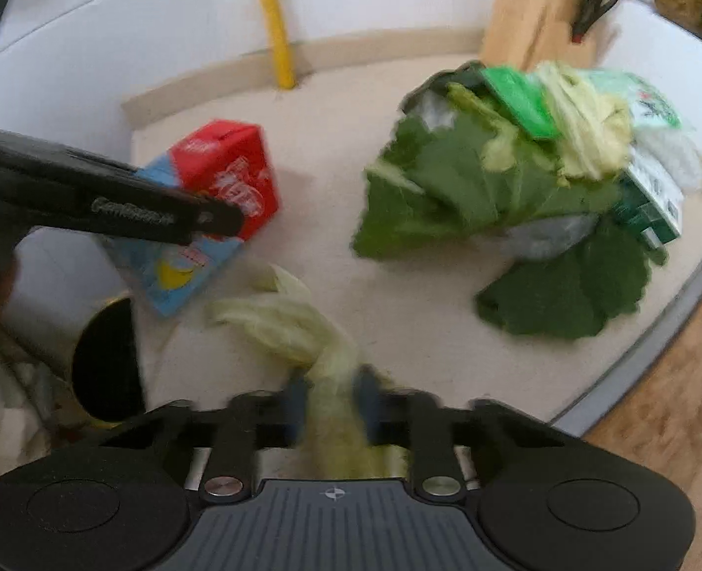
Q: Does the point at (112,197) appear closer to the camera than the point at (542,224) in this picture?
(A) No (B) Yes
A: (B) Yes
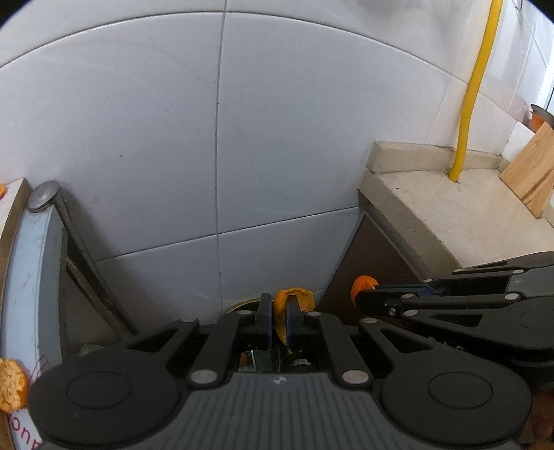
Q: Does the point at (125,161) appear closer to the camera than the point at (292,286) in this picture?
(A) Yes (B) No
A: (A) Yes
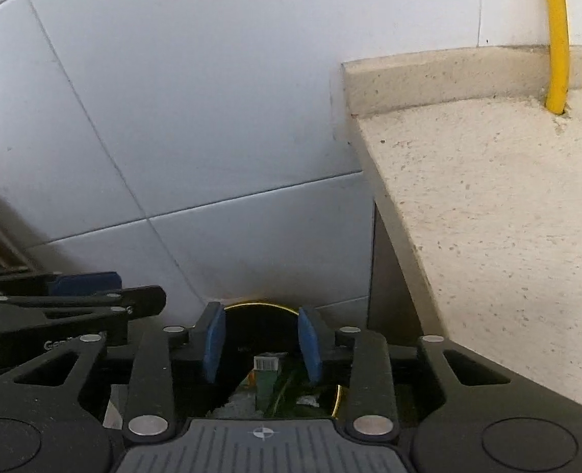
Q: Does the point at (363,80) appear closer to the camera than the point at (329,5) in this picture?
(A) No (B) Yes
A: (A) No
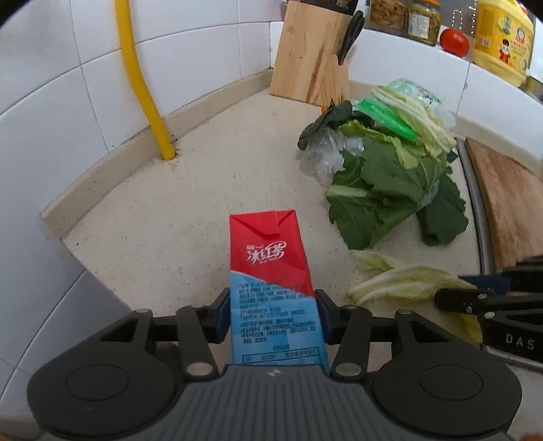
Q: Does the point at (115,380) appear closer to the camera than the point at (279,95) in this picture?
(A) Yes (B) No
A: (A) Yes
